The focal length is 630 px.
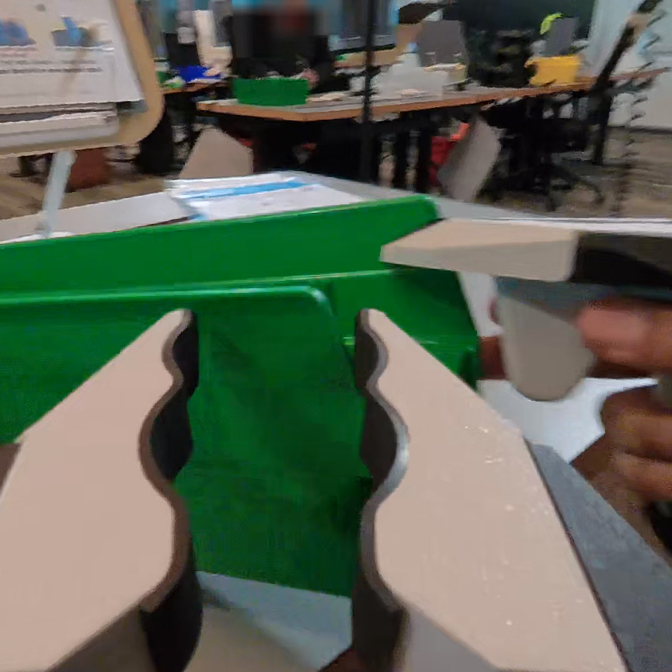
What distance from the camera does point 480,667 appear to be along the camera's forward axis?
0.064m

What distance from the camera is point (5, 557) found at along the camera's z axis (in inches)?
2.78

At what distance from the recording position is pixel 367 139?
1632 millimetres

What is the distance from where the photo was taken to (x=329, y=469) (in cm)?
16.2

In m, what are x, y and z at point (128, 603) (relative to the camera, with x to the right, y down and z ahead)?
(-0.023, 0.030, 0.066)

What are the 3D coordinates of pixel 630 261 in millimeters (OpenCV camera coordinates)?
(81, -20, 184)

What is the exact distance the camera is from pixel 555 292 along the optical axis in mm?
208

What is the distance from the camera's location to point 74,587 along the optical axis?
6.8cm

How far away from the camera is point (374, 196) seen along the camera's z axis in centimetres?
93.5

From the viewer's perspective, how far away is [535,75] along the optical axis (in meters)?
4.034

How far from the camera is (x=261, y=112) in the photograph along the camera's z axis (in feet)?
8.765
